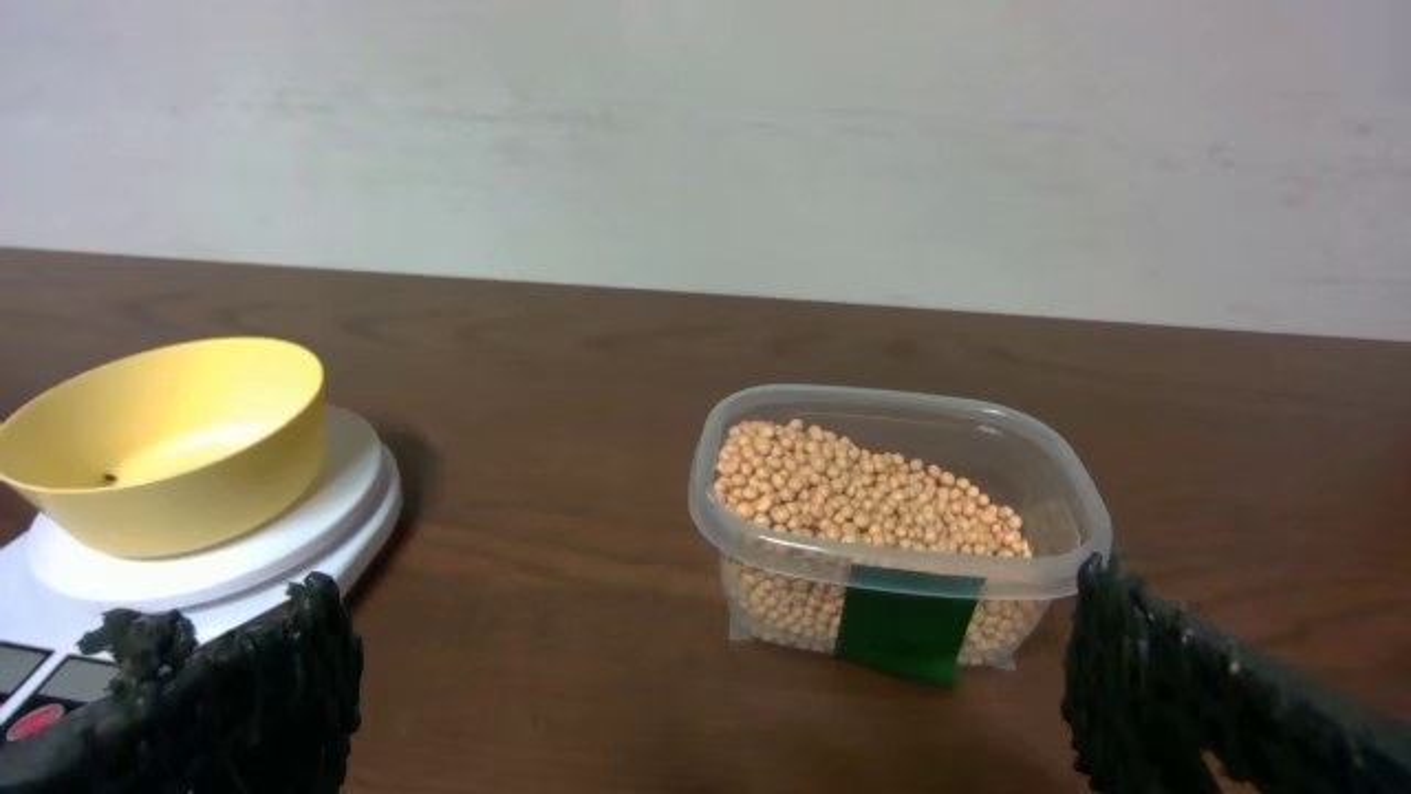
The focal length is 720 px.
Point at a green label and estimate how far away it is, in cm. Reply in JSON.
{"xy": [898, 627], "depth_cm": 26.5}
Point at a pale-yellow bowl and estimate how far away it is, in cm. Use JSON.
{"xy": [164, 451], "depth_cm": 32.2}
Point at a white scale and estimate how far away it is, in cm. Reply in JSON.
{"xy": [223, 583], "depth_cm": 27.1}
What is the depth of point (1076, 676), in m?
0.088
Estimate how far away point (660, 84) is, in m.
0.531
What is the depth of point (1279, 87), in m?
0.489
